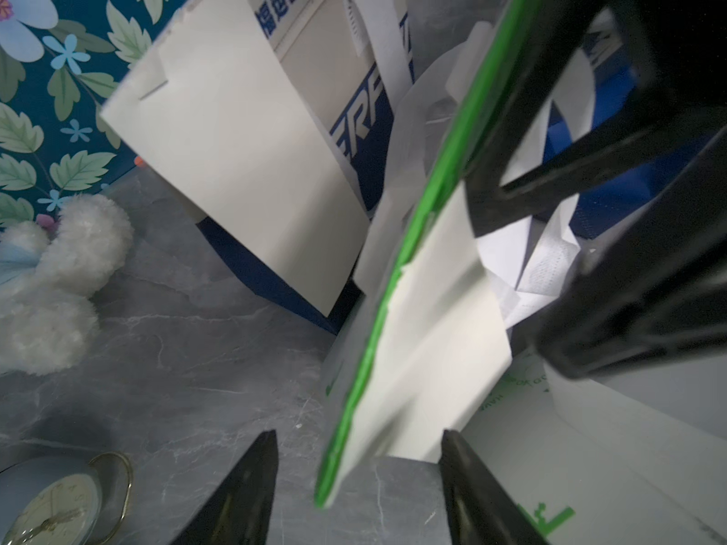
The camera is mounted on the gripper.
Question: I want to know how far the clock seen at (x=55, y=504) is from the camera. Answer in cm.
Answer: The clock seen at (x=55, y=504) sits about 25.5 cm away.

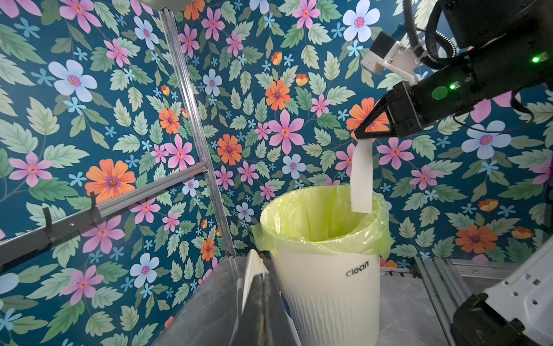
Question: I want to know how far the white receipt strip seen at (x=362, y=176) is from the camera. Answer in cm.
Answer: The white receipt strip seen at (x=362, y=176) sits about 35.2 cm away.

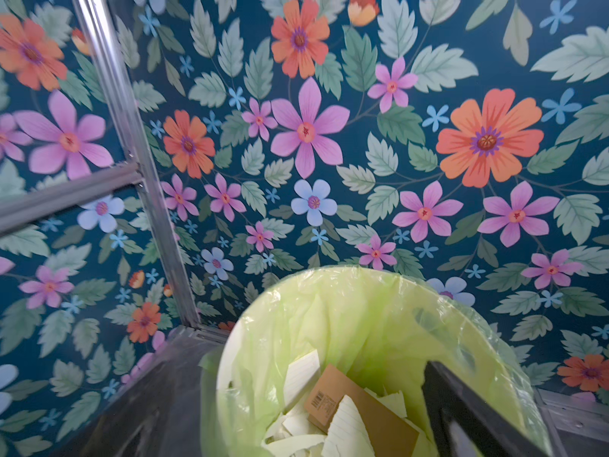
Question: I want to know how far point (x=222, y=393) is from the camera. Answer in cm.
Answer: Point (x=222, y=393) sits about 21.5 cm away.

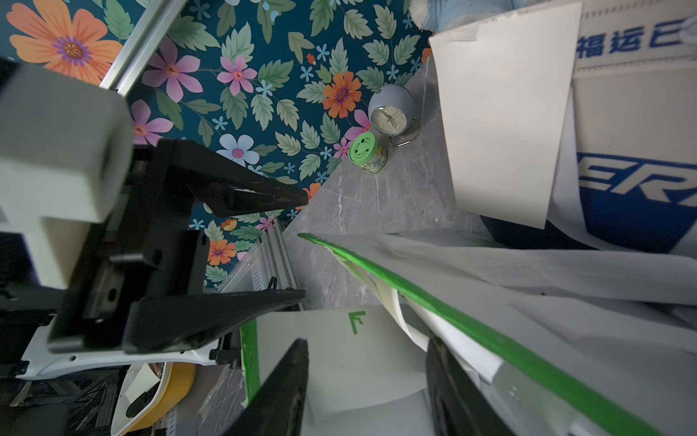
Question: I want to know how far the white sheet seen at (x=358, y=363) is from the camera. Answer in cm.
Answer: The white sheet seen at (x=358, y=363) sits about 18.6 cm away.

